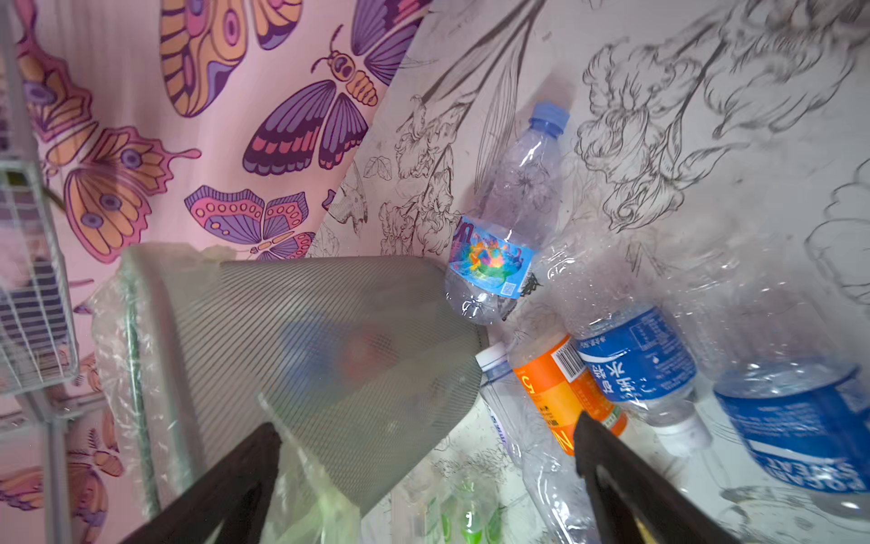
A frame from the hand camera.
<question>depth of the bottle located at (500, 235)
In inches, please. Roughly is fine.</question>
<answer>11 in</answer>
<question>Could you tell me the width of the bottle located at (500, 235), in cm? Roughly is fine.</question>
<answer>9 cm</answer>
